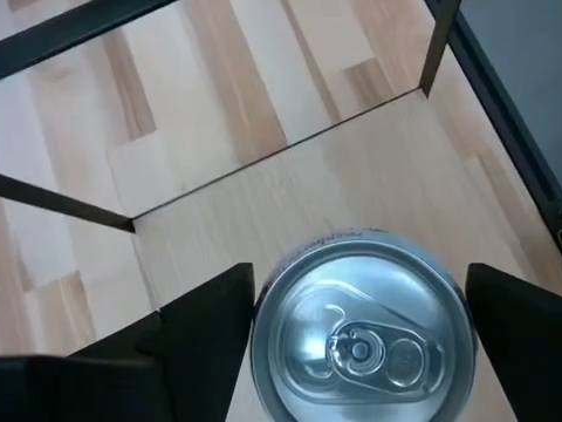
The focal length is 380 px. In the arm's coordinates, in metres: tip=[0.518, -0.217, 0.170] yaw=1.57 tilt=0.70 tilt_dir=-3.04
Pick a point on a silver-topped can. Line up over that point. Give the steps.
Silver-topped can: at (363, 340)
Going straight down, the gripper lands at: (361, 282)
Gap right in the picture ≈ 0.000 m
Gap up in the picture ≈ -0.016 m
Picture right, in the arm's axes = (cos(yaw), sin(yaw)) = (cos(1.57), sin(1.57)) = (0.001, 1.000)
Picture up, in the arm's axes = (-sin(yaw), cos(yaw)) = (-1.000, 0.001)
Move = gap right * picture right + gap up * picture up = 0.000 * (0.001, 1.000) + (-0.016) * (-1.000, 0.001) = (0.016, 0.000) m
New position = tip + move = (0.518, -0.217) + (0.016, 0.000) = (0.534, -0.217) m
Distance to move = sqrt(0.016^2 + 0.000^2) = 0.016 m
Lined up already (within 0.02 m)? 0.016 < 0.02, so yes
